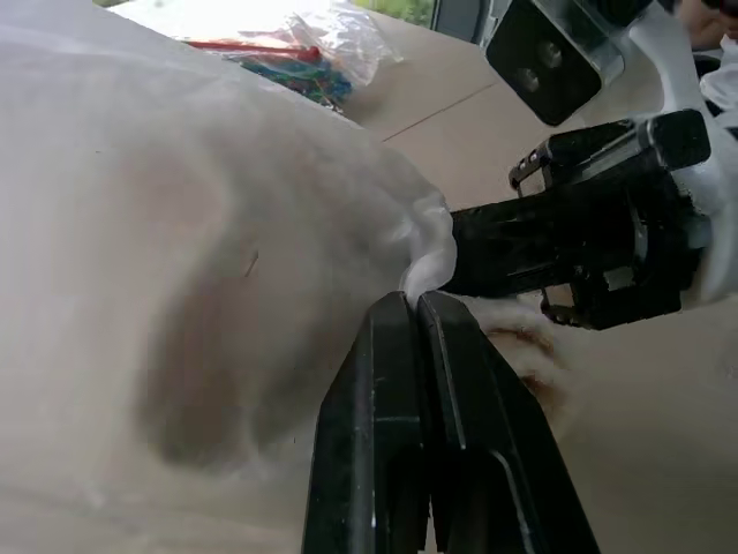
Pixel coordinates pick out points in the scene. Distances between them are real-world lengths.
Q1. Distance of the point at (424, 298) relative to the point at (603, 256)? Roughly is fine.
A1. 72 mm

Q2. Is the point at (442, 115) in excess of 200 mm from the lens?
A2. yes

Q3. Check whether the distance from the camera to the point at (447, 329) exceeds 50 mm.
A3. yes

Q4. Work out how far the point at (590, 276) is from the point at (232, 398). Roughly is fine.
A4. 106 mm

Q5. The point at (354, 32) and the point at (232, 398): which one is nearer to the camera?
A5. the point at (232, 398)

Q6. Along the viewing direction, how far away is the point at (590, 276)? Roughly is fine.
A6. 133 mm

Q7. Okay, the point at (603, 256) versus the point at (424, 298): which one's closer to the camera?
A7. the point at (424, 298)

